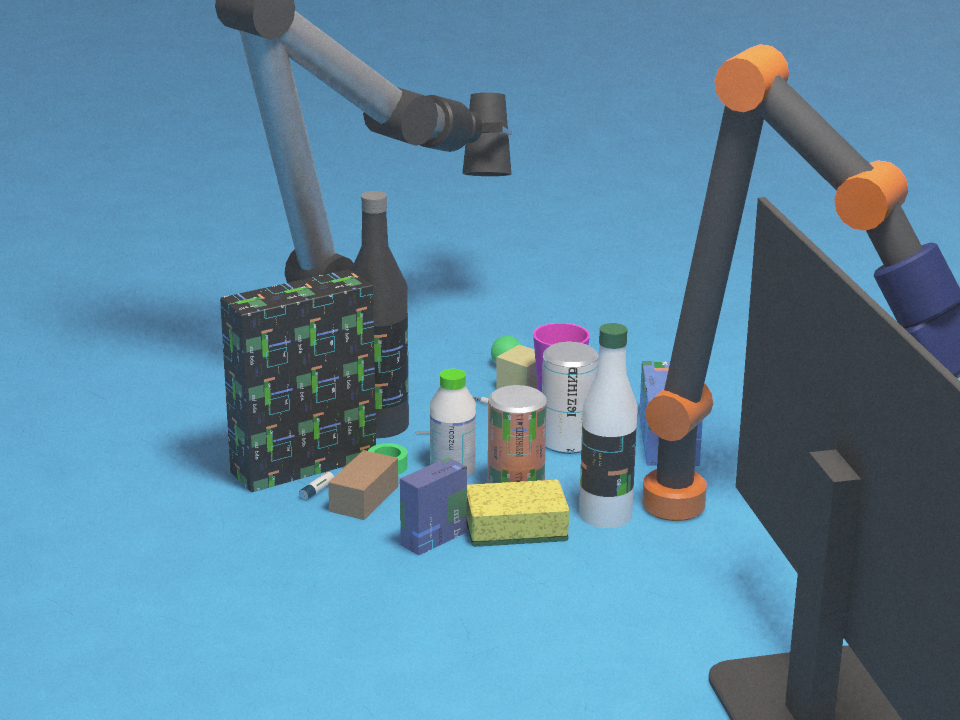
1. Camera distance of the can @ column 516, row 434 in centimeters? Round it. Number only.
203
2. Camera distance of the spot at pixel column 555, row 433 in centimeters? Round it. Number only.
217
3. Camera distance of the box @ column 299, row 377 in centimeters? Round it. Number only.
206
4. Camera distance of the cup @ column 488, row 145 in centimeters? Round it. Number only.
237
